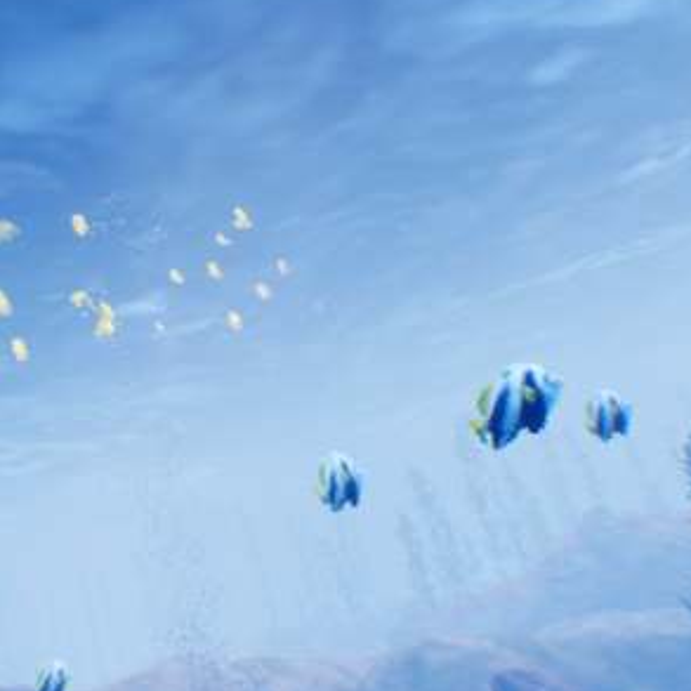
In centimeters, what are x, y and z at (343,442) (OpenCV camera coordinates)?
(-66, 818, 6431)

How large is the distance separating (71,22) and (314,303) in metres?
16.6

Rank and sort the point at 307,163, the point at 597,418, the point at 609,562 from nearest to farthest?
the point at 597,418 → the point at 307,163 → the point at 609,562

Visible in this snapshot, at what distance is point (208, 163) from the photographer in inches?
621

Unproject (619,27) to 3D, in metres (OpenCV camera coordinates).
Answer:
(5.08, -6.18, 16.57)

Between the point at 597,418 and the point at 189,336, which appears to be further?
the point at 189,336

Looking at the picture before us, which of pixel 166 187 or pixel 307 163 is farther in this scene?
pixel 307 163

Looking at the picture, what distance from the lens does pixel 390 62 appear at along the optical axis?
14.8 m

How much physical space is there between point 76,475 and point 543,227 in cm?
3087

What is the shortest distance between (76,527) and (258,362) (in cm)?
4696

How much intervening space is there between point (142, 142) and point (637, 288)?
31663 millimetres

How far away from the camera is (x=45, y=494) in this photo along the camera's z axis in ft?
155

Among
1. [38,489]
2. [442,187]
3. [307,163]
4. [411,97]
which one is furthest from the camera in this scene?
[38,489]

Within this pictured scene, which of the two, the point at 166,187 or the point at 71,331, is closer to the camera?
the point at 166,187

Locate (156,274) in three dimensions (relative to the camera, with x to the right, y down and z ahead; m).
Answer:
(-5.22, -1.93, 20.11)

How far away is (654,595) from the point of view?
2201 centimetres

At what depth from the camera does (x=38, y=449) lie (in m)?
34.8

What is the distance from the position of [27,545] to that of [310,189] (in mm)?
68161

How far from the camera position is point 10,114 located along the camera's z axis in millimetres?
12025

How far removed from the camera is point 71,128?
42.6ft

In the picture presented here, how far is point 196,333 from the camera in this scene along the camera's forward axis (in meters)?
25.9

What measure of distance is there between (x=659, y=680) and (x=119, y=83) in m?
12.6

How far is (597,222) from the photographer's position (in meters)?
28.3
